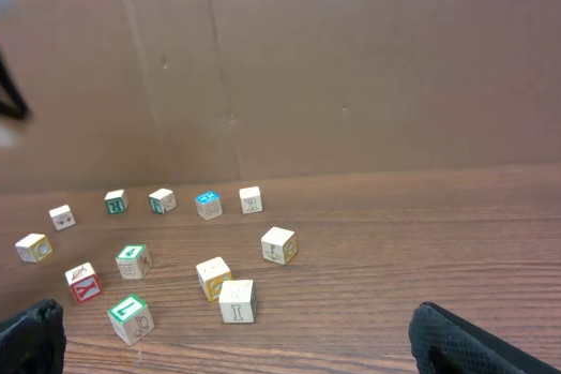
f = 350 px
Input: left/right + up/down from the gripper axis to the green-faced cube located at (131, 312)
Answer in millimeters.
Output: 111 mm left, then 172 mm down.
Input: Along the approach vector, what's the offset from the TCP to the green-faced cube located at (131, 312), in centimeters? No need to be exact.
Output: ~18 cm.
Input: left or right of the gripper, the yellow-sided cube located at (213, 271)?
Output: Left.
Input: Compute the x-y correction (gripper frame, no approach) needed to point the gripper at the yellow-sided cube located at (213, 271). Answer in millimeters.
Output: 35 mm left, then 160 mm down.
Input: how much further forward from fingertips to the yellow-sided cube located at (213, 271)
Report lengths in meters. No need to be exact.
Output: ~0.23 m.
